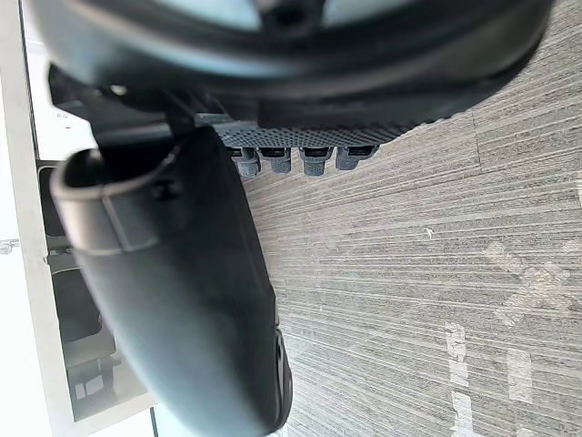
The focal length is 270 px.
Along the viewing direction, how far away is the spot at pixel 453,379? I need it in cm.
Approx. 67 cm.
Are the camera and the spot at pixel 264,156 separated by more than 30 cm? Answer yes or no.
No.
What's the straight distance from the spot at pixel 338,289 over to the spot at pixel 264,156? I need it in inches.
Approx. 34 in.
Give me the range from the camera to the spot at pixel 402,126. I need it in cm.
Approx. 7 cm.
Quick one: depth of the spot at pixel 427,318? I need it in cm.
Approx. 71 cm.
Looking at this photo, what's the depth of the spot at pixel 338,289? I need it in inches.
Approx. 37 in.
